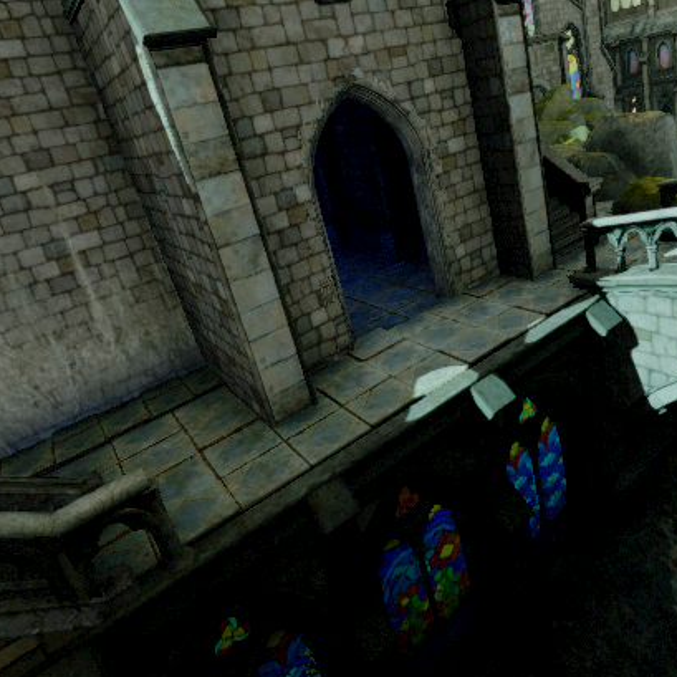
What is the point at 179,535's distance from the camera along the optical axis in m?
7.57

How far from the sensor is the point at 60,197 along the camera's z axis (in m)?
10.5

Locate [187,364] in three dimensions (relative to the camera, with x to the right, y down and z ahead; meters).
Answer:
(-3.14, 0.47, 12.11)

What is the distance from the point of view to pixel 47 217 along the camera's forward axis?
1049 centimetres

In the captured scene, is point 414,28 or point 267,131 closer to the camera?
point 267,131

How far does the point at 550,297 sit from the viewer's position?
1065 cm

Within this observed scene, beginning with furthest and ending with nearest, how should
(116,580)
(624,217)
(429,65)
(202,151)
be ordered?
1. (429,65)
2. (624,217)
3. (202,151)
4. (116,580)

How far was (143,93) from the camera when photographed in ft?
25.4

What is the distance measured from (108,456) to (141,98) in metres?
5.98

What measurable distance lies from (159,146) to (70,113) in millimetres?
3518

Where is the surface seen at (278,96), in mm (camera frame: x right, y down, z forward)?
(-1011, -4197, 8863)

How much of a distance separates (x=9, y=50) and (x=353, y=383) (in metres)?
8.62

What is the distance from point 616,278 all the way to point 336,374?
5.76 m

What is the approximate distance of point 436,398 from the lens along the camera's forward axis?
8681mm

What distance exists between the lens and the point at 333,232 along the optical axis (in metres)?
18.2

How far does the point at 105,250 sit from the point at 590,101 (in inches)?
1270

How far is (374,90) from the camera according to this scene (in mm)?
9663

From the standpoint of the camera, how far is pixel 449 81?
10469mm

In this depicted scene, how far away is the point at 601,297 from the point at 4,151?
11604 mm

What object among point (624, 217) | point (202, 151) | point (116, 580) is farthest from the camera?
point (624, 217)

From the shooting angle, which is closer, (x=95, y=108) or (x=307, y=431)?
(x=307, y=431)

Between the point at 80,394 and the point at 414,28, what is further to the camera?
the point at 80,394

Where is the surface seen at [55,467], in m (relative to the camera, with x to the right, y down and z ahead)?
(-4.69, 2.07, 10.10)
